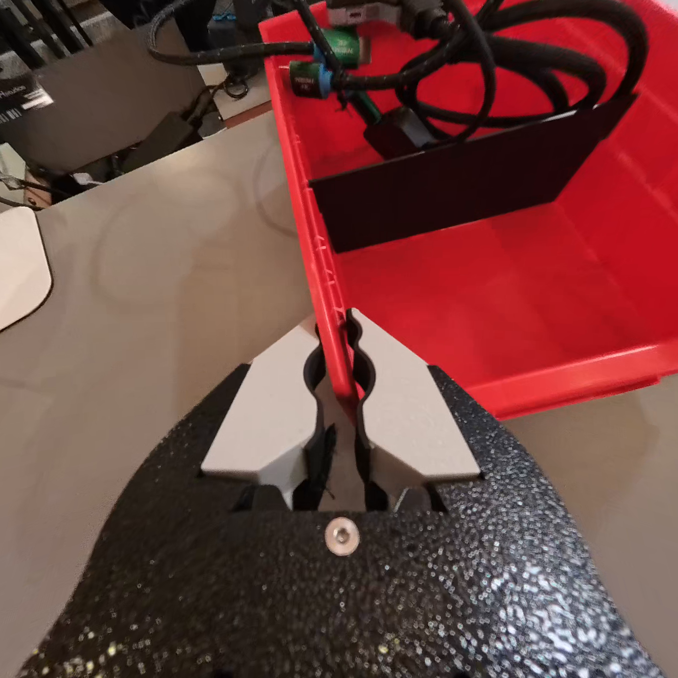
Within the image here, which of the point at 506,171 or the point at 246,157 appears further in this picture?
the point at 246,157

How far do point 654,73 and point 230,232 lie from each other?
30.6 centimetres

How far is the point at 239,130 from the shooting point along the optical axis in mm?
332

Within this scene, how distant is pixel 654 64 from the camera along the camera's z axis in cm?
15.7

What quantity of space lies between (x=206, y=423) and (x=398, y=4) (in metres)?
0.247

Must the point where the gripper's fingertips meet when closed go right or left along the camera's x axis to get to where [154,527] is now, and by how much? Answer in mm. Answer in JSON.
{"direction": "left", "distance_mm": 35}

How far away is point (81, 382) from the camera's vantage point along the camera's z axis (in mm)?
234

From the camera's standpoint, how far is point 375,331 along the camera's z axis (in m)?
0.112

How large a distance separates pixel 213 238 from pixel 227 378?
23.3 centimetres

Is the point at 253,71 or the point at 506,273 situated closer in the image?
the point at 506,273

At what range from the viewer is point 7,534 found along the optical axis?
0.640 feet

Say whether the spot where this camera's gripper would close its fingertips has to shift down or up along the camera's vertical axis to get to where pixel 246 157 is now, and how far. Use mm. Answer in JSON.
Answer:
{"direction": "up", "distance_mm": 185}

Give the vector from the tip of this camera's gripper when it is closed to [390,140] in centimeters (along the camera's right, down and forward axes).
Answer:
(3.7, -12.9, 5.4)

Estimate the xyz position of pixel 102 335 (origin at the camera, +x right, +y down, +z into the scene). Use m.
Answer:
(-0.207, -0.003, 0.249)

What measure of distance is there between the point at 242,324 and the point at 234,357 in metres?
0.029

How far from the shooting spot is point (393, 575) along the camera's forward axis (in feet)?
0.148

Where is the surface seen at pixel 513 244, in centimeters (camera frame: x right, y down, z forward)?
(13.8, -7.5, 22.5)

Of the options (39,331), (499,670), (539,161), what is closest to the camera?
(499,670)

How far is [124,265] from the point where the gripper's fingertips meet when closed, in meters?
0.250

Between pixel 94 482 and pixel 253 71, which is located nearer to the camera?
pixel 94 482

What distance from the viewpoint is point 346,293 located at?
226mm

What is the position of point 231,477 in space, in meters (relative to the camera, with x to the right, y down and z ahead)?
(-0.024, 0.031, 0.063)

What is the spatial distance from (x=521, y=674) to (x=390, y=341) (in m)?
0.082

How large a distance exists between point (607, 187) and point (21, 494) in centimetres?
46.2

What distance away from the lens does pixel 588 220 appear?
21.0 centimetres

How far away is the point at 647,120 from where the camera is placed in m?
0.165

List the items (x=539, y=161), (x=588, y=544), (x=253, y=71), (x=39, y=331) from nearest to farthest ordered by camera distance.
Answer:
(x=588, y=544), (x=539, y=161), (x=39, y=331), (x=253, y=71)
